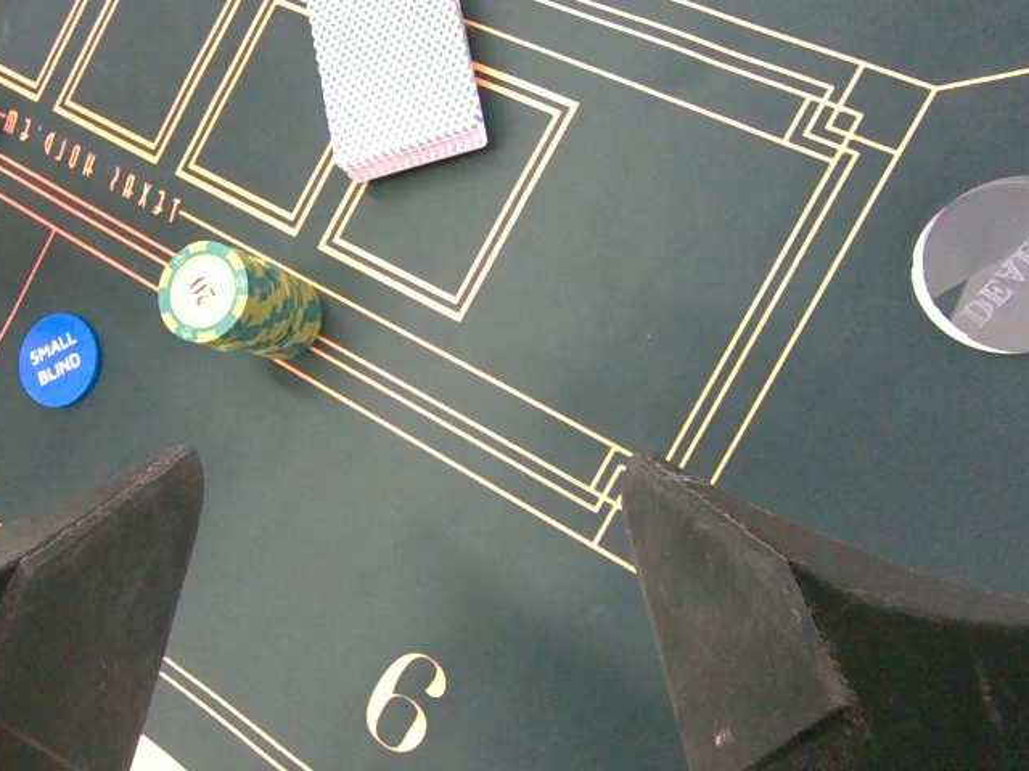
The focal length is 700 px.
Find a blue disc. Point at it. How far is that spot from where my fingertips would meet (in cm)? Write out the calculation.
Where the fingertips would meet: pixel (409, 470), depth: about 14.9 cm
Blue disc: pixel (61, 354), depth: about 35.8 cm
Forward = object depth - fingertip depth = 35.8 - 14.9 = 20.9 cm
Right of the fingertips: about -18.4 cm
Down from the fingertips: about -3.4 cm
Total distance = sqrt(forward^2 + right^2 + down^2) = sqrt(20.9^2 + (-18.4)^2 + (-3.4)^2) = 28.1 cm
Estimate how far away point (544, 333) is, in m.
0.296
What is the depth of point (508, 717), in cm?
28.6
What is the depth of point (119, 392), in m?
0.351
